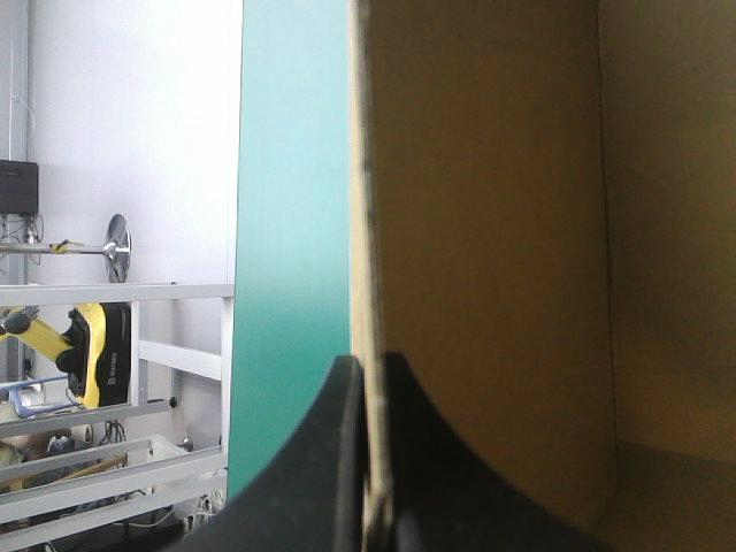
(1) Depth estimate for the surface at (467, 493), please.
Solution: Approx. 0.07 metres
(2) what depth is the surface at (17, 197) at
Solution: Approx. 3.71 metres
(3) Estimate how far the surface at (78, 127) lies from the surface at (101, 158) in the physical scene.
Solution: Approx. 0.51 metres
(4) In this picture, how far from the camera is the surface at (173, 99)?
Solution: Approx. 2.74 metres
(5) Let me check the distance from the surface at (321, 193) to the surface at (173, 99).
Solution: Approx. 2.51 metres
